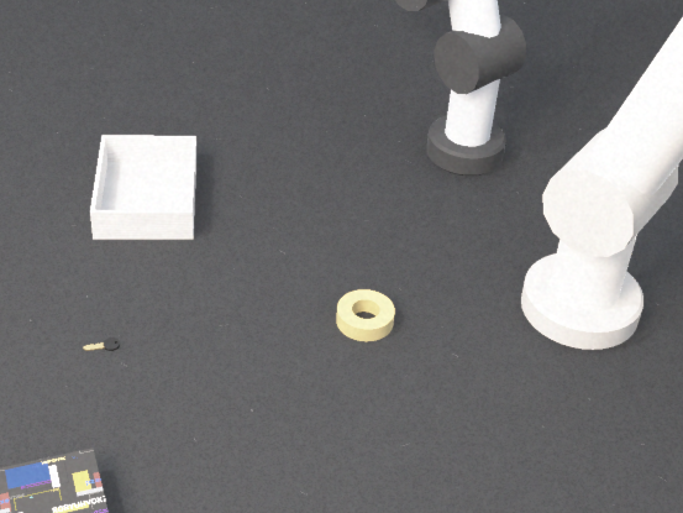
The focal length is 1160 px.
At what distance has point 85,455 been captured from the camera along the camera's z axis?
1109 mm

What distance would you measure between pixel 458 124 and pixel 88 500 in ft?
2.353

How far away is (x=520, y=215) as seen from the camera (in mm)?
1489

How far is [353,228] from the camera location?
1.450m

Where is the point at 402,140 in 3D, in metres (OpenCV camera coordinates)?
(0.084, -0.160, 1.601)

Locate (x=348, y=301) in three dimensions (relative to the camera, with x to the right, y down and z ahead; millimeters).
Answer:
(8, 51, 1320)

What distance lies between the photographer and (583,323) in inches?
50.85

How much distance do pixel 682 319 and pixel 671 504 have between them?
27.9cm

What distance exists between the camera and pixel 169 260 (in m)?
1.384

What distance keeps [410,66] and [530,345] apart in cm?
59.7

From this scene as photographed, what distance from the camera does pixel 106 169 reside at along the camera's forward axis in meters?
1.506

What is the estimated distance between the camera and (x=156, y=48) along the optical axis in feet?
5.728

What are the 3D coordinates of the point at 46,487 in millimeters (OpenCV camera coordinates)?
(-275, 215, 1078)

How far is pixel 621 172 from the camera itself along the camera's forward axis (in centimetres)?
117.5

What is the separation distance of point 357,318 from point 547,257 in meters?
0.248

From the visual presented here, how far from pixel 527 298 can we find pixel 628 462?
22.8 cm

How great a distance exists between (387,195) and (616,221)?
0.388 m

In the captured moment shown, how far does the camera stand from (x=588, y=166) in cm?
118.6
